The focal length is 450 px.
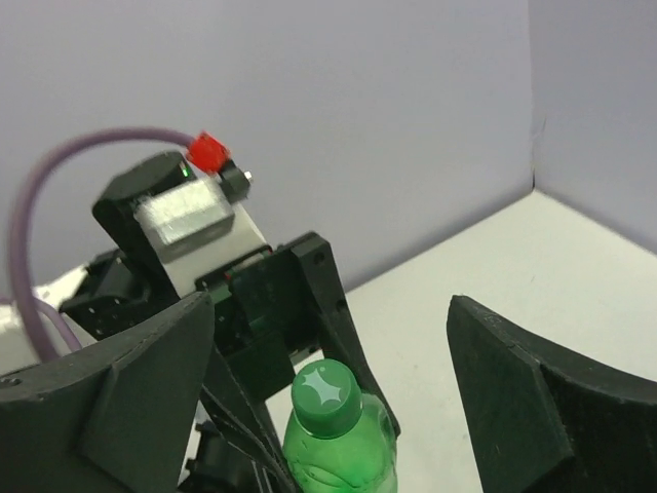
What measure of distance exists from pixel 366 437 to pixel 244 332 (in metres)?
0.10

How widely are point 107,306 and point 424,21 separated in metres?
0.62

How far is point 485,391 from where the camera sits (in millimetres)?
111

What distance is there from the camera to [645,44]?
60.1 cm

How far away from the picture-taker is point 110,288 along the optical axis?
333mm

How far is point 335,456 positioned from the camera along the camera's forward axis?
0.681 feet

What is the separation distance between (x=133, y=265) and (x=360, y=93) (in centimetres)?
49.8

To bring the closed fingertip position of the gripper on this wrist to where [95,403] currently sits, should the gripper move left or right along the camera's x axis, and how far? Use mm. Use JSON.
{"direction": "left", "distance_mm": 41}

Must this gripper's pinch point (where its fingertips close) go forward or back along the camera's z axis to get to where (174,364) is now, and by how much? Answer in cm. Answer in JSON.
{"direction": "back", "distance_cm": 3.6}

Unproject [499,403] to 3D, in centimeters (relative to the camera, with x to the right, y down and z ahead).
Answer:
(3.9, 3.6, 10.1)

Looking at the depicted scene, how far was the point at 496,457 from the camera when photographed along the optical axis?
10.3 cm

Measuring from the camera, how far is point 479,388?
0.376ft

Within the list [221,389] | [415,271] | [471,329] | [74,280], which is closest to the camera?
[471,329]

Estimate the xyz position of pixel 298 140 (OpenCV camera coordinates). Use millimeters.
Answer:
(-48, -168, 708)

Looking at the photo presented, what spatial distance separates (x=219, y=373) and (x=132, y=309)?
0.13 m

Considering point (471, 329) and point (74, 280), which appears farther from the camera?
point (74, 280)

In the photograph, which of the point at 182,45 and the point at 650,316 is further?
the point at 650,316

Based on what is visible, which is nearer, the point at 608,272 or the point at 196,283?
the point at 196,283

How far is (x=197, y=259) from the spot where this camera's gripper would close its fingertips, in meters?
0.12

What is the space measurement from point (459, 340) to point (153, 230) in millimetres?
156

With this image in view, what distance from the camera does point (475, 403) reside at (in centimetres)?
11.8

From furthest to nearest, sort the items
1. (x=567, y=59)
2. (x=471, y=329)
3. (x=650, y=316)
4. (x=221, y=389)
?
(x=567, y=59) → (x=650, y=316) → (x=221, y=389) → (x=471, y=329)

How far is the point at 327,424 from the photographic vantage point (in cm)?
19.7

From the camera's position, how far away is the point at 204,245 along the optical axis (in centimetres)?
24.8

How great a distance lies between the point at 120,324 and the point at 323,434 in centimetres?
20.9

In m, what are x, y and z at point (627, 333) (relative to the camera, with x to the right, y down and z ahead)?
(0.452, 0.131, 0.655)

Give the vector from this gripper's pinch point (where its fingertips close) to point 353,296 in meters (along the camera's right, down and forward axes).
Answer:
(0.050, 0.080, 0.731)
